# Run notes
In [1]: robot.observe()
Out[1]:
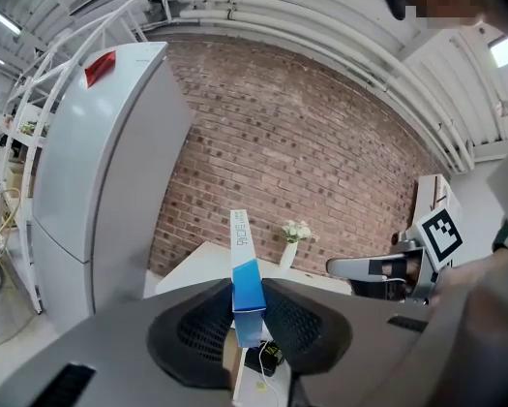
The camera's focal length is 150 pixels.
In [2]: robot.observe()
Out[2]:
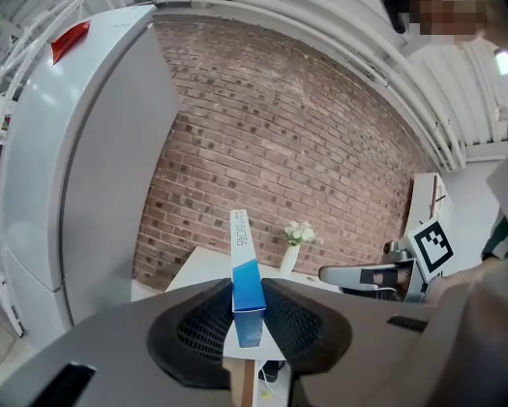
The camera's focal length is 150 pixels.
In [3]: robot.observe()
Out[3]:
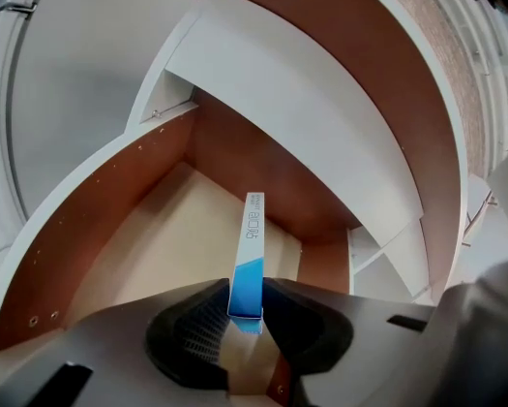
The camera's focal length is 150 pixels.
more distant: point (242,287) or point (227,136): point (227,136)
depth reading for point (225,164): 20.8 cm
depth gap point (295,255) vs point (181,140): 9.4 cm
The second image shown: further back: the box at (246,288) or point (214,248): point (214,248)
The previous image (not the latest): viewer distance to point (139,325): 3.9 cm
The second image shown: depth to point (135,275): 74.2 cm
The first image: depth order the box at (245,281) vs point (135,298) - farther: point (135,298)
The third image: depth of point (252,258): 11.4 cm
